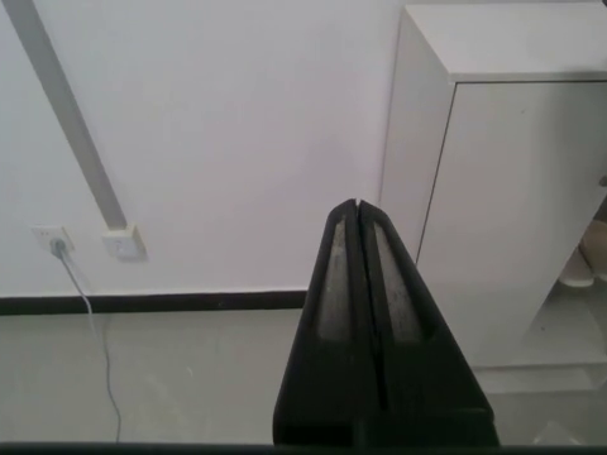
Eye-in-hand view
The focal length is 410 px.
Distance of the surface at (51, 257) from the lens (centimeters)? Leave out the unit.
108.5
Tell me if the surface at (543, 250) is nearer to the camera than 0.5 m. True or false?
False
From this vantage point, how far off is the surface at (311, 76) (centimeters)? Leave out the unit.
76.0
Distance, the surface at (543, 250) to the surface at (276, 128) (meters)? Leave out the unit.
0.534
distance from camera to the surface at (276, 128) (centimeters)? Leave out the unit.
83.1
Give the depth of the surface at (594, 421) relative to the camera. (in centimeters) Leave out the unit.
97.4
